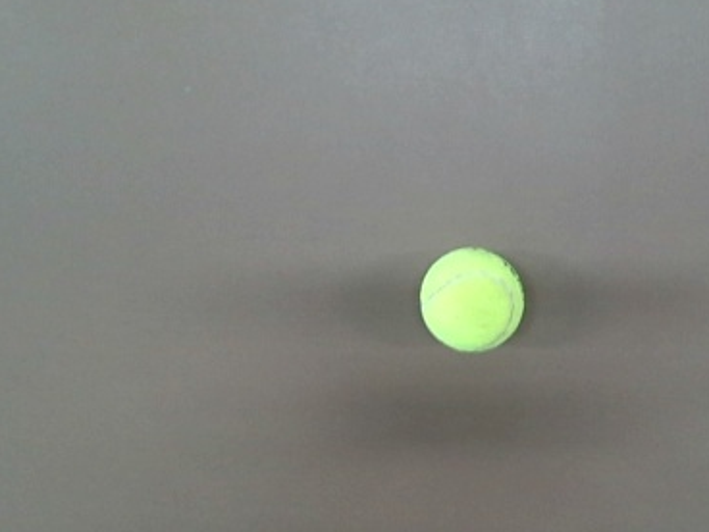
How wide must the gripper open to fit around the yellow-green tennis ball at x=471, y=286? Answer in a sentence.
I'd say 64 mm.
